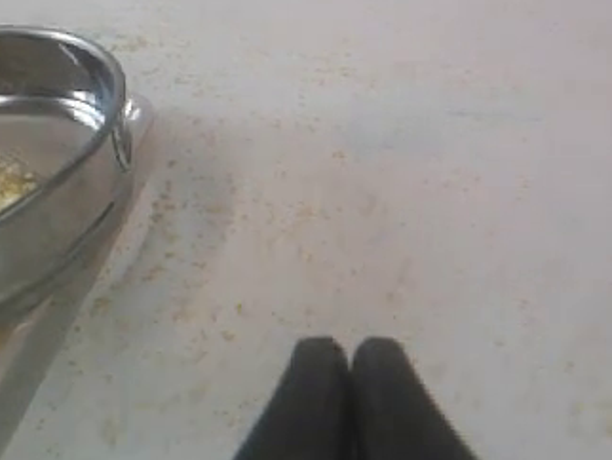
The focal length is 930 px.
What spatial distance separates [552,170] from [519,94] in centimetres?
7.5

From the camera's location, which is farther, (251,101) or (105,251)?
(251,101)

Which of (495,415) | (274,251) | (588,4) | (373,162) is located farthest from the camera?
(588,4)

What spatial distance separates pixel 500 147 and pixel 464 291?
4.32 inches

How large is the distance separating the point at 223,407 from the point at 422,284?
0.10m

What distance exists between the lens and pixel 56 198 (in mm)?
367

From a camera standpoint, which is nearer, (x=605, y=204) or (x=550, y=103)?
(x=605, y=204)

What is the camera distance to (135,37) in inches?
23.69

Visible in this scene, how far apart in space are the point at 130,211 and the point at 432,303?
155mm

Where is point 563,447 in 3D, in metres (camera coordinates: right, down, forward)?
(0.086, 0.072, 0.317)

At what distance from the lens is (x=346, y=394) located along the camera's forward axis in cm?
10.1

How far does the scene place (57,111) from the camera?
1.650ft

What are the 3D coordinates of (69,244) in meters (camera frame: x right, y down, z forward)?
(-0.097, 0.006, 0.391)

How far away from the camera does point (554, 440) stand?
12.60 inches

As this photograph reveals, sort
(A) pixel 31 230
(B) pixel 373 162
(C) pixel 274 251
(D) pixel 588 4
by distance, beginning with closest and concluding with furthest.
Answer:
(A) pixel 31 230
(C) pixel 274 251
(B) pixel 373 162
(D) pixel 588 4

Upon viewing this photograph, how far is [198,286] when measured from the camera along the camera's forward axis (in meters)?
0.40

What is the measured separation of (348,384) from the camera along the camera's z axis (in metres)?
0.10

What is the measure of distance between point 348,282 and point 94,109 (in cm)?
18.2

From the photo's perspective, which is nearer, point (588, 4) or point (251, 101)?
point (251, 101)

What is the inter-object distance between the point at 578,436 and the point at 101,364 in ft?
0.58

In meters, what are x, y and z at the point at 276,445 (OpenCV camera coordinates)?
(-0.003, 0.021, 0.091)

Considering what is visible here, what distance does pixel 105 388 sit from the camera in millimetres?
357

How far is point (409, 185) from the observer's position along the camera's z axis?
1.454ft
